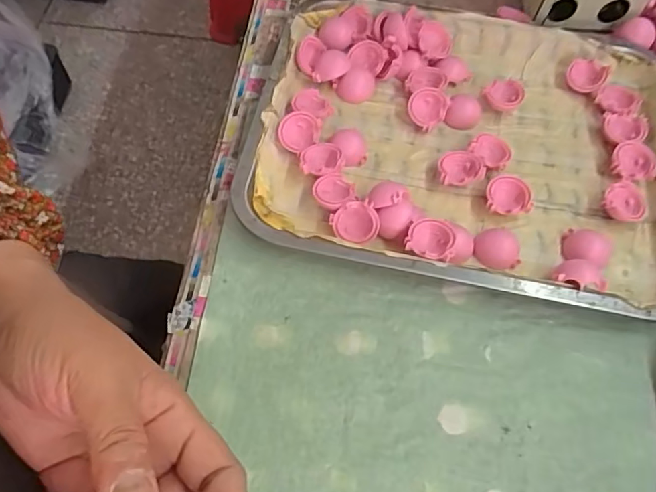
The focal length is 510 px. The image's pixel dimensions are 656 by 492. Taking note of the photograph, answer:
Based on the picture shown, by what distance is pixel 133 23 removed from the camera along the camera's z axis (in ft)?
5.145

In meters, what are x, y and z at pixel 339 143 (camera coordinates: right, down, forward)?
(0.008, -0.073, 0.368)

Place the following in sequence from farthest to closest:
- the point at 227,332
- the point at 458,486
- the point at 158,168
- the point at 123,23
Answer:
1. the point at 123,23
2. the point at 158,168
3. the point at 227,332
4. the point at 458,486

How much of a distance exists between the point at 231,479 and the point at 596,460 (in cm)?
20.5

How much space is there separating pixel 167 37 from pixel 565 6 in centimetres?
134.8

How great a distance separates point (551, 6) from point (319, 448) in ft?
1.270

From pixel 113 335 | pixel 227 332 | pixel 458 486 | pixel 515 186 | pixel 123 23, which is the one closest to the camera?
pixel 113 335

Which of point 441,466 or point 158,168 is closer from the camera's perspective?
point 441,466

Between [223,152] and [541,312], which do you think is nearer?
[541,312]

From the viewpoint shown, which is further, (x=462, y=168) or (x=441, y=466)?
(x=462, y=168)

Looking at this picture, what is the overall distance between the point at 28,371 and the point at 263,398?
0.126 metres

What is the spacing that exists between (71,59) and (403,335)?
1.533m

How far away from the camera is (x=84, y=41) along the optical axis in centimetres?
150.3

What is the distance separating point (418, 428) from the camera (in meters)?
0.289

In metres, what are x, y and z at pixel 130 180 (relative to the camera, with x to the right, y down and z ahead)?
(-0.494, -0.164, 1.259)

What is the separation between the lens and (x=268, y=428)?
28.1cm

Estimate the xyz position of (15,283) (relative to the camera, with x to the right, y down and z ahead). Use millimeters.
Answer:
(-150, 18, 235)

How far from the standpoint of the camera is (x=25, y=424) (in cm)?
22.7

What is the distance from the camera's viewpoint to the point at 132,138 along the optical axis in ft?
4.370

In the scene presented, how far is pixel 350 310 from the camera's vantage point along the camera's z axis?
1.053 feet

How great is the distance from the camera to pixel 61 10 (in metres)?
1.531

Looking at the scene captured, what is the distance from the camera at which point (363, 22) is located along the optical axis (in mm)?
420

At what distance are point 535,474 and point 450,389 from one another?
0.062m
